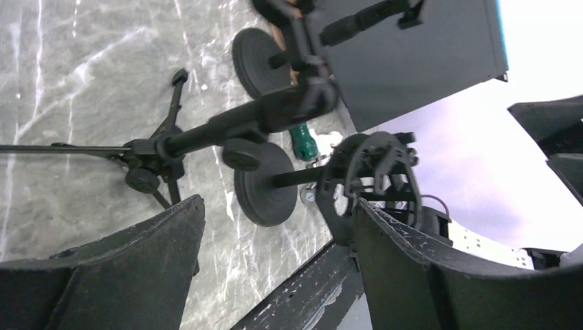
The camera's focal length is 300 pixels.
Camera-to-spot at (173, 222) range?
It's 10.8 centimeters away.
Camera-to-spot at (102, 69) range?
It's 24.3 centimeters away.
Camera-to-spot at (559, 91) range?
It's 65.8 centimeters away.
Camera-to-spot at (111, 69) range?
It's 24.8 centimeters away.
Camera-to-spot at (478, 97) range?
It's 73.5 centimeters away.
